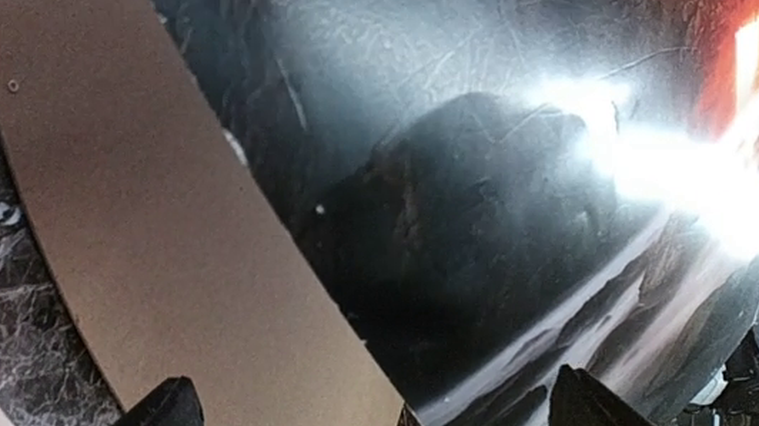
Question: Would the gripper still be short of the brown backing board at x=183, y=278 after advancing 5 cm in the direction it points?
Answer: Yep.

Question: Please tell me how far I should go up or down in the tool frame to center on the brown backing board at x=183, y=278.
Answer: Down: 5.2 cm.

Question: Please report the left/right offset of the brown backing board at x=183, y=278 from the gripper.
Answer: Left: 8.6 cm.

